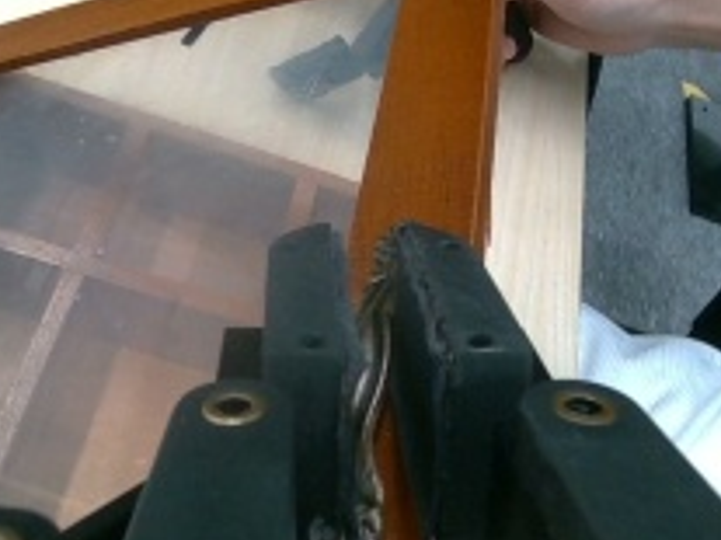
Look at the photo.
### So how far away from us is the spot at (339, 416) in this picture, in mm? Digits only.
82

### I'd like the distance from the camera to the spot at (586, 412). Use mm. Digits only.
76

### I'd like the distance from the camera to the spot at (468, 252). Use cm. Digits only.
10.6

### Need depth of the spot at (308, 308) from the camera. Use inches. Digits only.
3.5

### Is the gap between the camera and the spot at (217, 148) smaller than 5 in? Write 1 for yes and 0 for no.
0

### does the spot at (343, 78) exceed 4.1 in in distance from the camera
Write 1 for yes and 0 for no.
1

